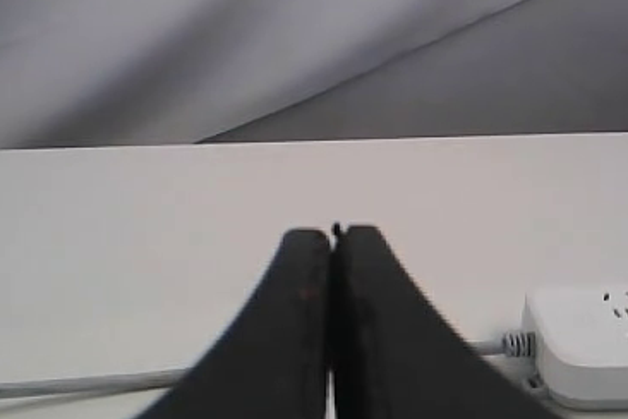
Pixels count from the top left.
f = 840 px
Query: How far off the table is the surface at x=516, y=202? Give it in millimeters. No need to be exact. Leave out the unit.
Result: 0
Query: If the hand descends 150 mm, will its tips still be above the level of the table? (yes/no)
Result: Yes.
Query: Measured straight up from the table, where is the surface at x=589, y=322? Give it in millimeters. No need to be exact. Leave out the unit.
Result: 27
